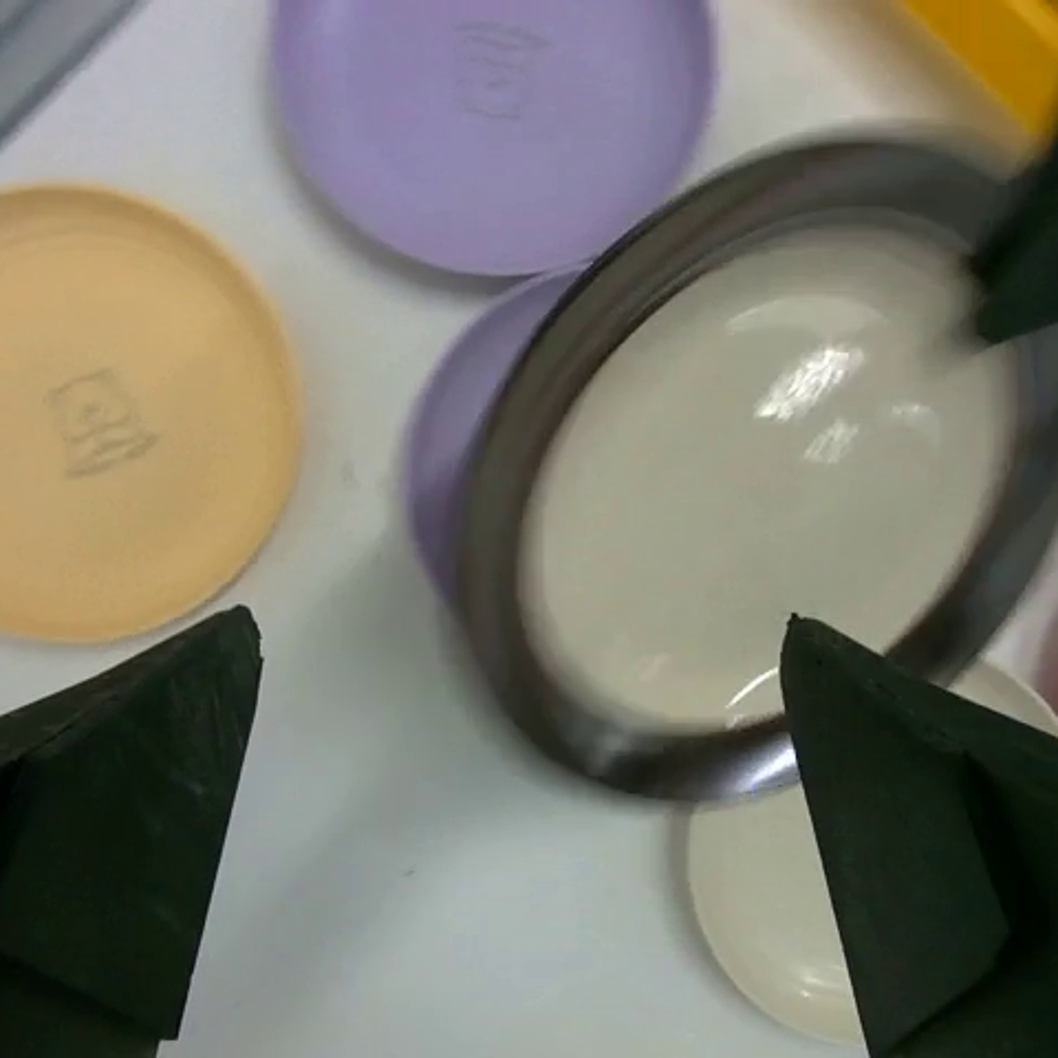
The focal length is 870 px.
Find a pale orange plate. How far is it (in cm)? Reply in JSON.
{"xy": [76, 386], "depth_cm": 39.0}
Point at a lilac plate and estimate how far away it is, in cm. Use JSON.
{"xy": [492, 137], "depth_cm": 40.1}
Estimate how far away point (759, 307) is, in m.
0.230
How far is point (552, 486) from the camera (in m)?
0.225
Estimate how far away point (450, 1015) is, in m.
0.416
